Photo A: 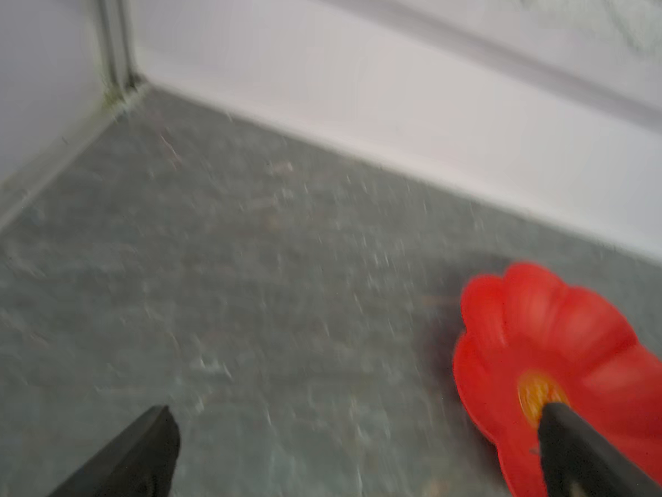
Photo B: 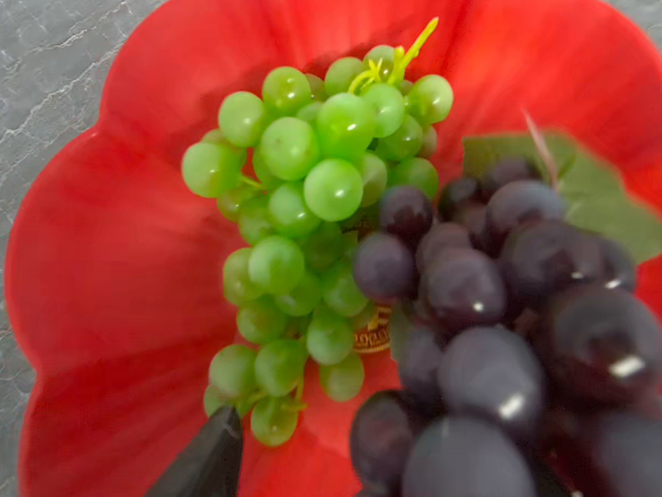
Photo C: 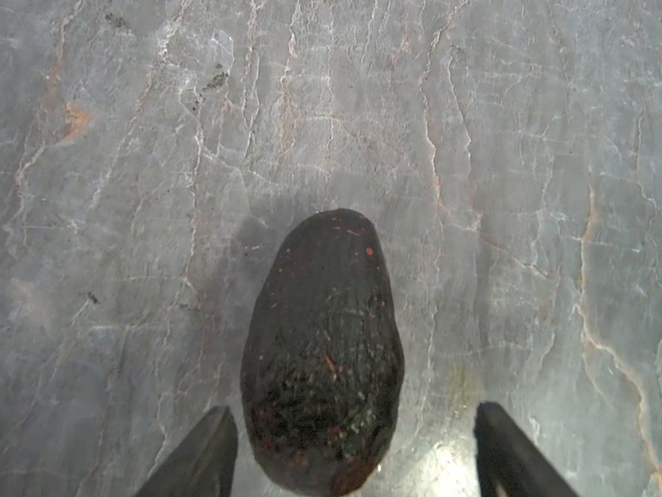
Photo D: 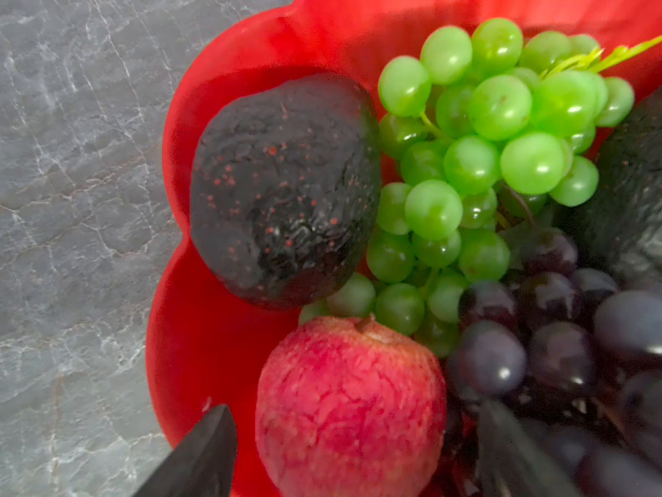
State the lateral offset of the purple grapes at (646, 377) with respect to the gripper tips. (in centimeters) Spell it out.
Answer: Right by seven centimetres
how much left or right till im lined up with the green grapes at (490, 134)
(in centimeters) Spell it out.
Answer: Right by five centimetres
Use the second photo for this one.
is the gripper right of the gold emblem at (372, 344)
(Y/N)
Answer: N
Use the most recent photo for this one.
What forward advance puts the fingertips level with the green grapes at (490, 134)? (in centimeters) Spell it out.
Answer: Five centimetres
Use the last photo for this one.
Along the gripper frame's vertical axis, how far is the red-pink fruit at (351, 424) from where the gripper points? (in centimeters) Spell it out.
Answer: Up by one centimetre
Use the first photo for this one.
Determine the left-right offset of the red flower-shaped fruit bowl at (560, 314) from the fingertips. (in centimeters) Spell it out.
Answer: Right by twenty-five centimetres
